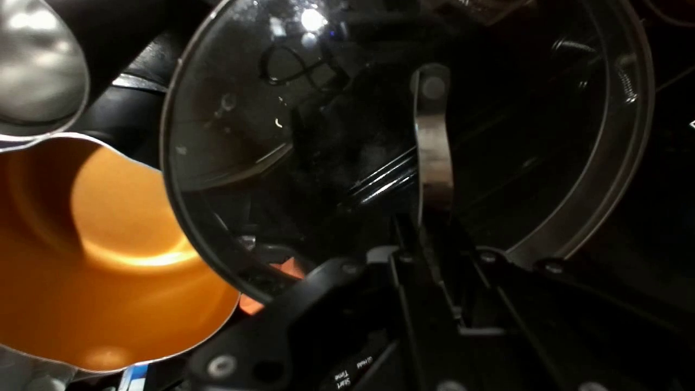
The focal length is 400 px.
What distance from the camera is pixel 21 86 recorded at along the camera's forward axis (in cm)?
20.9

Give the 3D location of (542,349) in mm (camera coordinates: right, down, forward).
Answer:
(38, 31, 80)

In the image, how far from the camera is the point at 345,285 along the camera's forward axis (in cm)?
11.1

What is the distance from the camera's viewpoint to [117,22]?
21.8 cm

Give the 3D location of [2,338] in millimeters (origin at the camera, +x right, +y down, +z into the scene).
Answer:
(-287, 117, 330)

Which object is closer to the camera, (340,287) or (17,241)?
(340,287)

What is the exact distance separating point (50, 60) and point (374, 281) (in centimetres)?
21.2

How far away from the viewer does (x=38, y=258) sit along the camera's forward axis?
1.297ft

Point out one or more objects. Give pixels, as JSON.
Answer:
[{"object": "glass lid", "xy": [353, 136]}]

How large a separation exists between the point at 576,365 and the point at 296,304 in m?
0.063

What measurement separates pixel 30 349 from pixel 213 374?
0.370m

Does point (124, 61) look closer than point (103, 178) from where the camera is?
Yes

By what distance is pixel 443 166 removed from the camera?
0.512ft

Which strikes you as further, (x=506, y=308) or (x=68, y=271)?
(x=68, y=271)

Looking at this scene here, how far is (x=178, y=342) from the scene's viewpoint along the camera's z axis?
37.9 centimetres

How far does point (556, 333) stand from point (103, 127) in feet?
0.940

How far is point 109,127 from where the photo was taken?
10.65 inches

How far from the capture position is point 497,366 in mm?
85
